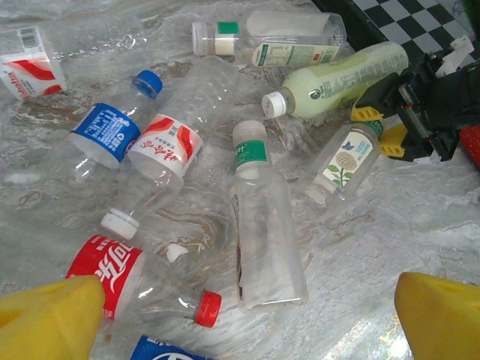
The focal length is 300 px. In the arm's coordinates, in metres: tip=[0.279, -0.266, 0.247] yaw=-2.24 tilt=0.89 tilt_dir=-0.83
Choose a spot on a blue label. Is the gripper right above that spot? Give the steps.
Blue label: pixel (107, 127)
Spot straight below the gripper: (206, 304)
Error right in the image ≈ -0.106 m
Error up in the image ≈ 0.157 m
Image right, in the arm's axes = (cos(yaw), sin(yaw)) = (cos(-2.24), sin(-2.24)) = (-0.620, -0.784)
Image up, in the arm's axes = (-sin(yaw), cos(yaw)) = (0.784, -0.620)
Move = error right × image right + error up × image up = -0.106 × (-0.620, -0.784) + 0.157 × (0.784, -0.620) = (0.189, -0.014) m
Target = tip + move = (0.279, -0.266) + (0.189, -0.014) = (0.468, -0.280) m
Distance to move = √(0.189² + (-0.014)²) = 0.190 m
Lined up (within 0.02 m)? 0.190 ≥ 0.02, so no
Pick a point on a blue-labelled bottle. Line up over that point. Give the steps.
Blue-labelled bottle: pixel (87, 157)
Spot straight below the gripper: (206, 304)
Error right in the image ≈ -0.140 m
Error up in the image ≈ 0.151 m
Image right, in the arm's axes = (cos(yaw), sin(yaw)) = (cos(-2.24), sin(-2.24)) = (-0.620, -0.784)
Image up, in the arm's axes = (-sin(yaw), cos(yaw)) = (0.784, -0.620)
Move = error right × image right + error up × image up = -0.140 × (-0.620, -0.784) + 0.151 × (0.784, -0.620) = (0.205, 0.016) m
Target = tip + move = (0.279, -0.266) + (0.205, 0.016) = (0.484, -0.250) m
Distance to move = √(0.205² + 0.016²) = 0.206 m
Lined up to begin with (within 0.02 m)? 0.206 ≥ 0.02, so no
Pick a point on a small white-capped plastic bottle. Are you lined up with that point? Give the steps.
Small white-capped plastic bottle: pixel (272, 37)
Spot straight below the gripper: (206, 304)
Error right in the image ≈ 0.066 m
Error up in the image ≈ 0.319 m
Image right, in the arm's axes = (cos(yaw), sin(yaw)) = (cos(-2.24), sin(-2.24)) = (-0.620, -0.784)
Image up, in the arm's axes = (-sin(yaw), cos(yaw)) = (0.784, -0.620)
Move = error right × image right + error up × image up = 0.066 × (-0.620, -0.784) + 0.319 × (0.784, -0.620) = (0.209, -0.250) m
Target = tip + move = (0.279, -0.266) + (0.209, -0.250) = (0.488, -0.516) m
Distance to move = √(0.209² + (-0.250)²) = 0.326 m
Lined up (within 0.02 m)? 0.326 ≥ 0.02, so no
